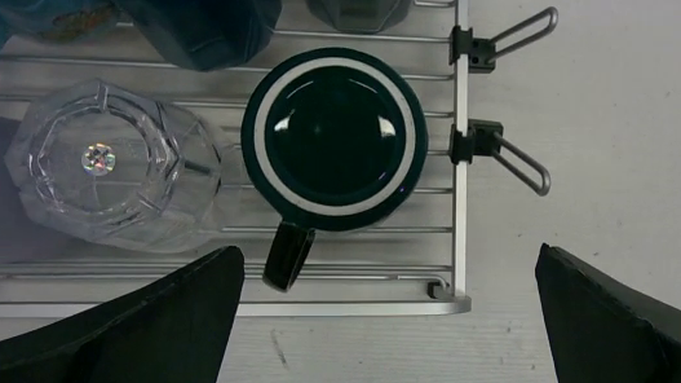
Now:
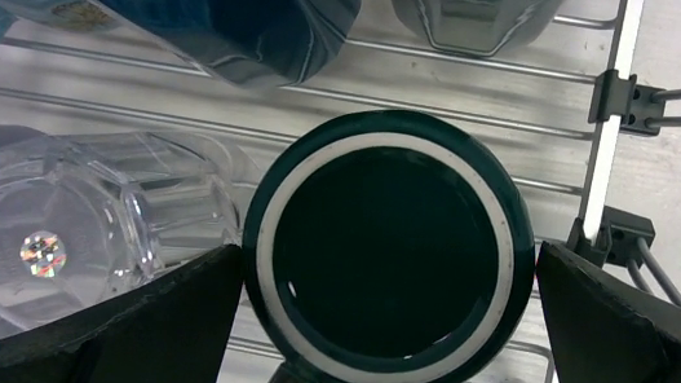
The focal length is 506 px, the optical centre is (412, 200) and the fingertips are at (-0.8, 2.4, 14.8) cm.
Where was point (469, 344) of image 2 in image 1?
[396, 178]
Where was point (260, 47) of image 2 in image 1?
[224, 25]
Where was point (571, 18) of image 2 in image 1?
[427, 5]
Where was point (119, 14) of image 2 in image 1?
[141, 1]
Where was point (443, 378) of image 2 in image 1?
[382, 203]
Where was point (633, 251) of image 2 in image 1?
[492, 142]
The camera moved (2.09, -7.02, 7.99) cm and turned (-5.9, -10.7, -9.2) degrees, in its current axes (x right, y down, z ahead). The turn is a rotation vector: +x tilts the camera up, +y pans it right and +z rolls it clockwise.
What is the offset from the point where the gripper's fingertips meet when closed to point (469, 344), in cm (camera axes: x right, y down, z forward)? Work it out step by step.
Same point in image 1: (396, 178)
Lens distortion: small
Without the rotation = (396, 178) rotated by (5.9, 10.7, 9.2) degrees = (499, 130)
Parallax in y = 130 - 344 = -214 px
Pixels from centre = 130 - 200 = -70 px
Depth = (focal length · move down - pixels from centre · move ahead) / parallax = (506 · (-7.02) - (-70) · 7.99) / (-214) = (-3552.12 - (-559.3)) / (-214) = -2992.82 / (-214) = 14.0 cm
Right of the camera = (x - centre x) · depth / focal length = (469 - 412) · 14.0 / 506 = 1.6 cm
Down from the camera = (y - centre y) · depth / focal length = (344 - 200) · 14.0 / 506 = 4.0 cm
From the fingertips = (right, down, depth) - fingertips = (1.6, 4.0, 14.0) - (-0.8, 2.4, 14.8) = (2.4, 1.6, -0.8) cm
Would the fingertips close on that exact spot? maybe
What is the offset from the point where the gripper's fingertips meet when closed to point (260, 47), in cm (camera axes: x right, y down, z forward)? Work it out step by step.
Same point in image 1: (224, 25)
Lens distortion: small
Without the rotation = (224, 25) rotated by (5.9, 10.7, 9.2) degrees = (353, -47)
Parallax in y = -47 - 47 = -94 px
Pixels from centre = -47 - 200 = -247 px
Depth = (focal length · move down - pixels from centre · move ahead) / parallax = (506 · (-7.02) - (-247) · 7.99) / (-94) = (-3552.12 - (-1973.53)) / (-94) = -1578.59 / (-94) = 16.8 cm
Right of the camera = (x - centre x) · depth / focal length = (260 - 412) · 16.8 / 506 = -5.0 cm
Down from the camera = (y - centre y) · depth / focal length = (47 - 200) · 16.8 / 506 = -5.1 cm
From the fingertips = (right, down, depth) - fingertips = (-5.0, -5.1, 16.8) - (-0.8, 2.4, 14.8) = (-4.2, -7.5, 2.0) cm
Would the fingertips close on that exact spot? no
